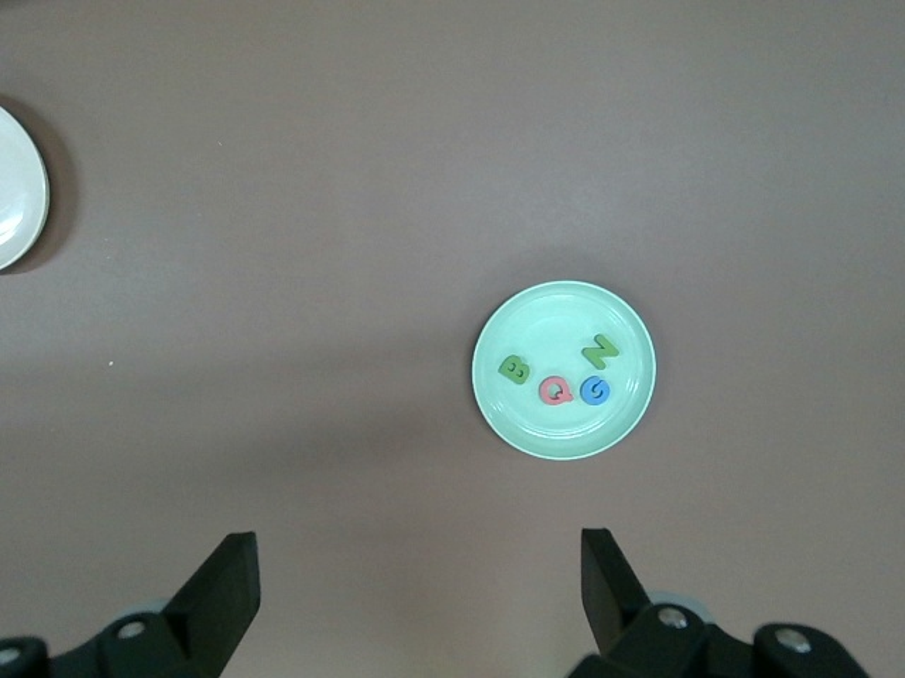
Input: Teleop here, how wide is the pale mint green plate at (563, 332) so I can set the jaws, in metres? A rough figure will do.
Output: 0.20 metres
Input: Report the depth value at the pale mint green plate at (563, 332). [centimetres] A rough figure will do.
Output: 61 centimetres
